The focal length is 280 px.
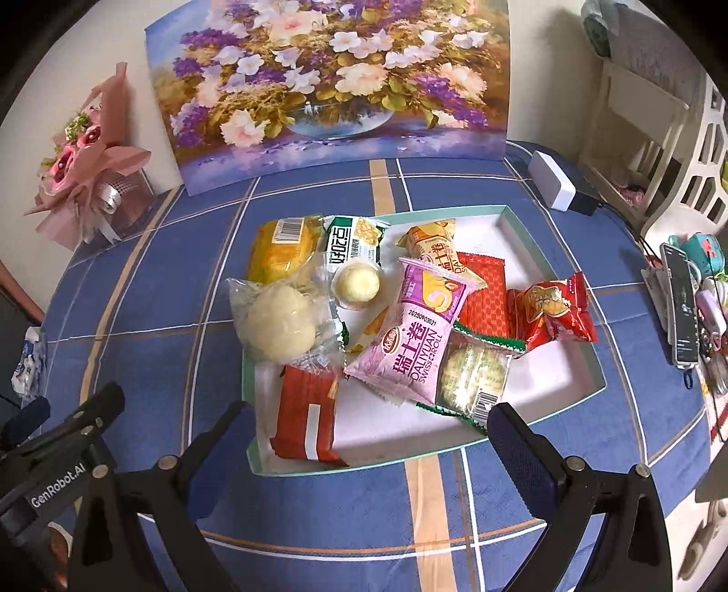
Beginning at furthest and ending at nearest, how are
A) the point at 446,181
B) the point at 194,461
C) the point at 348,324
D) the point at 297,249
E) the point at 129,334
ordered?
1. the point at 446,181
2. the point at 129,334
3. the point at 348,324
4. the point at 297,249
5. the point at 194,461

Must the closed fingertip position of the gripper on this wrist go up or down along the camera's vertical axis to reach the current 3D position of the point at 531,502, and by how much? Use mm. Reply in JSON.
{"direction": "down", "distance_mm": 20}

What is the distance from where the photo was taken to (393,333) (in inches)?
7.12

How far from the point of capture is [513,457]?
79mm

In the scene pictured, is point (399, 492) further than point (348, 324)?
No

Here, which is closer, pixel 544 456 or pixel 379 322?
pixel 544 456

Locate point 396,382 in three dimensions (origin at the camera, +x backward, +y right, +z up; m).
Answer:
(-0.182, 0.018, -0.041)

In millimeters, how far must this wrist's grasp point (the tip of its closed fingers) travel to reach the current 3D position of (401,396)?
64

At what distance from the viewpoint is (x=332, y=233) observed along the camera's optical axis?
0.853 feet

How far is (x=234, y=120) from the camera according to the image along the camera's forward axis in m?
0.333

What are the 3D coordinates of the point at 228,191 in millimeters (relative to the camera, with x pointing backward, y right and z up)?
(-410, -247, 228)

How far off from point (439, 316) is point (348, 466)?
128 millimetres

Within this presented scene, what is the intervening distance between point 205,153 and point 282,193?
18.9cm

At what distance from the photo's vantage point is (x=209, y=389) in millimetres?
231

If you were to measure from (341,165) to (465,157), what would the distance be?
0.214m

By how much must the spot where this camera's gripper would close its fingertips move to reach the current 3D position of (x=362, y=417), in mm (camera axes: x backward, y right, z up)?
(-81, -6, -39)

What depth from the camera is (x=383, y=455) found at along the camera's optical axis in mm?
195

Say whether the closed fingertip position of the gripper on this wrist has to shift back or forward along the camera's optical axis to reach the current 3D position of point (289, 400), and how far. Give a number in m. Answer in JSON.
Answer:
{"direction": "forward", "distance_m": 0.062}

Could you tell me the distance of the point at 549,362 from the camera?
0.216 meters

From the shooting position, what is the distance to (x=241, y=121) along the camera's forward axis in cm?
33.7

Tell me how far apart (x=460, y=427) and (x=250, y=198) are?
422 mm

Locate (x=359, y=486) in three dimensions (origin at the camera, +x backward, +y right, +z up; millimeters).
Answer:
(-183, -7, -124)

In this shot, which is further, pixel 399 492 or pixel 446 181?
pixel 446 181

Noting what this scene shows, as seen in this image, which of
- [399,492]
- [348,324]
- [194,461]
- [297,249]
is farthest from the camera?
[348,324]

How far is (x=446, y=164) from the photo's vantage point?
39.3cm

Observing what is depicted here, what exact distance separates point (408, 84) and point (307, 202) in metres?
0.249

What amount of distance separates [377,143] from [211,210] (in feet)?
0.969
